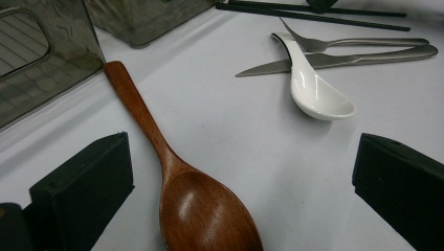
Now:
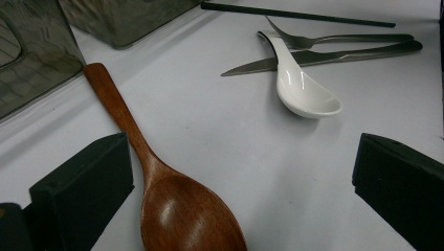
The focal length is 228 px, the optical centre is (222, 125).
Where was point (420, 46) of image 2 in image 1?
[435, 50]
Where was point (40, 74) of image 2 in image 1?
[64, 71]
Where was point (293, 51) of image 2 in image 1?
[307, 54]
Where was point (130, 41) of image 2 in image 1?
[147, 40]
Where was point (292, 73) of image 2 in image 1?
[306, 75]
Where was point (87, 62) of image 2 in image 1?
[107, 60]
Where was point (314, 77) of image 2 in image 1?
[328, 80]
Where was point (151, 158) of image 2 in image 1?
[169, 154]
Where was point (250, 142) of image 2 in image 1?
[264, 142]
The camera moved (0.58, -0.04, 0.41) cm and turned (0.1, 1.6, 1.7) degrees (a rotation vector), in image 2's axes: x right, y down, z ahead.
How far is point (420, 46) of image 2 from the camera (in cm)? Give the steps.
Same point in image 1: (435, 50)
Lens distortion: small
Corrected for the turn = (435, 50) rotated by (-0.1, -1.6, -1.7) degrees = (421, 46)
Disparity in x = 421 - 420 = 1 px, too small to triangulate
Depth ≈ 24.5 cm
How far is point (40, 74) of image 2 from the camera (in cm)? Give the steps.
Same point in image 1: (64, 71)
Lens distortion: small
Corrected for the turn = (64, 71) rotated by (-0.1, -1.6, -1.7) degrees = (53, 75)
Disparity in x = 53 - 40 = 13 px
Pixels from centre = 53 - 222 = -169 px
Depth = (focal length × move right - pixels from centre × move ahead) / disparity = (228 × 0.58 - (-169) × 0.41) / 13 = (132.24 - (-69.29)) / 13 = 201.53 / 13 = 15.5 cm
